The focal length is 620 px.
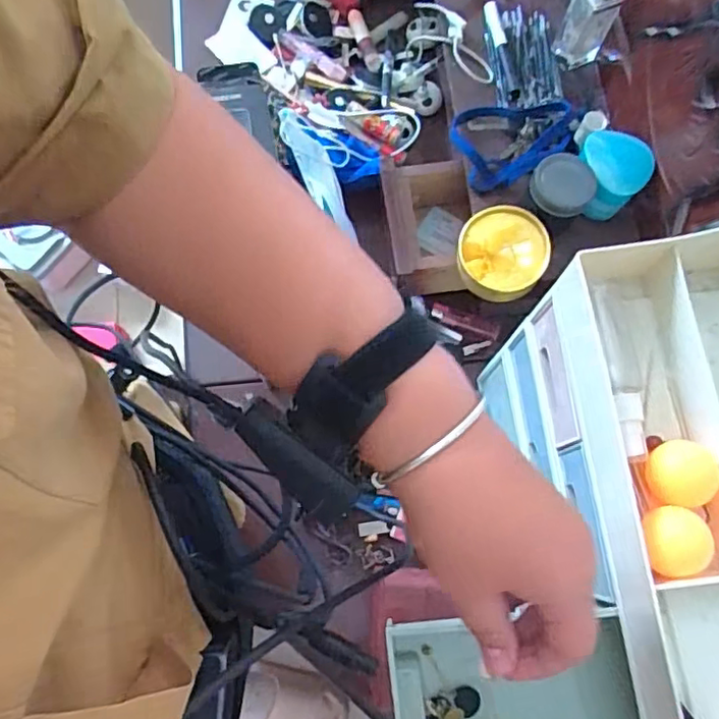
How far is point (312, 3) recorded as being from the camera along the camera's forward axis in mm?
802

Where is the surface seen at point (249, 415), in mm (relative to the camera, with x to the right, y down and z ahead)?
(-54, 27, 305)

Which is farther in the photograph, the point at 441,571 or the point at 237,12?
the point at 237,12

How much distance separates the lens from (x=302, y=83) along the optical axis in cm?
76.8

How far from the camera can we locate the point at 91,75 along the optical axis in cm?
24.2

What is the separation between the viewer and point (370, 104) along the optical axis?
738 millimetres

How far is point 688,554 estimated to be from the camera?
343mm

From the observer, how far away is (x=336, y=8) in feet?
2.641

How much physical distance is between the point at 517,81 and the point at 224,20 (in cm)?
39.5

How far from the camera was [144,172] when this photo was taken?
266 mm

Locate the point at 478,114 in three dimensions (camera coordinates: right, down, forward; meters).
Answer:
(0.121, -0.249, 0.636)

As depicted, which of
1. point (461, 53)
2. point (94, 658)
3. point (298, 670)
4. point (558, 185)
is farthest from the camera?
point (298, 670)

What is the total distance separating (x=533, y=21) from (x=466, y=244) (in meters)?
0.291

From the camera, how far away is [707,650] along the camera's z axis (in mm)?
360

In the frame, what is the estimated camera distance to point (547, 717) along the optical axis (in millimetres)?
456

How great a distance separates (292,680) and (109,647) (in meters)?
0.986

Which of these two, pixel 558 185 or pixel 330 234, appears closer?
pixel 330 234

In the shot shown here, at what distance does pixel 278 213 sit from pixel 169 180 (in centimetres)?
4.9

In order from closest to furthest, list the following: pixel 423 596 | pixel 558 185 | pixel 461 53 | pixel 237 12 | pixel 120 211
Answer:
pixel 120 211 < pixel 423 596 < pixel 558 185 < pixel 461 53 < pixel 237 12

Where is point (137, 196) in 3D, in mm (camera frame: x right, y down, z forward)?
(-95, -70, 269)

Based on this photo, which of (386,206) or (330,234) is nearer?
(330,234)

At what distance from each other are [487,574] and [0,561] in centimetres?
19.2

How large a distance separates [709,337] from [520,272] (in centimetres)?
19.3
